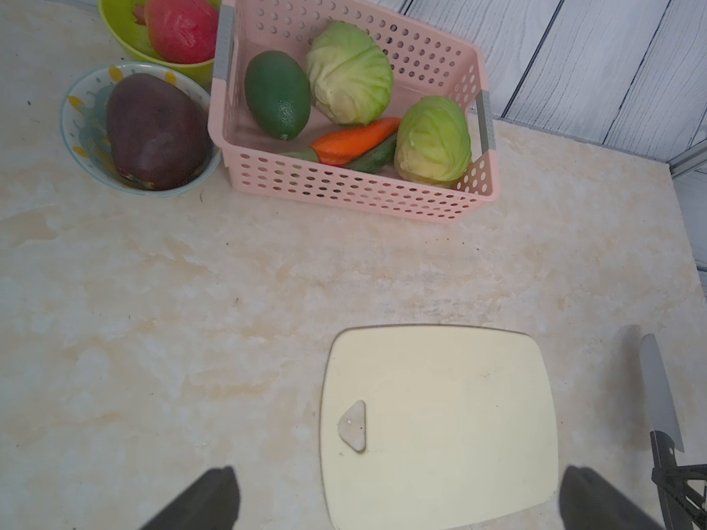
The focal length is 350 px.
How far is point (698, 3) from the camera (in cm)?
45.3
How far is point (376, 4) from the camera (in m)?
0.400
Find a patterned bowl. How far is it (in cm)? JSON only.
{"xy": [84, 105], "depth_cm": 29.3}
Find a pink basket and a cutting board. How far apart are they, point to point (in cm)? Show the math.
Pink basket: at (278, 10), depth: about 38.7 cm
Cutting board: at (437, 399), depth: about 38.7 cm
Gap across the image: about 44.2 cm
Depth gap = 38.7 - 38.7 = 0.0 cm
Straight-line distance = sqrt(gap across the image^2 + depth gap^2) = sqrt(44.2^2 + 0.0^2) = 44.2 cm
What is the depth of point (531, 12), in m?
0.438
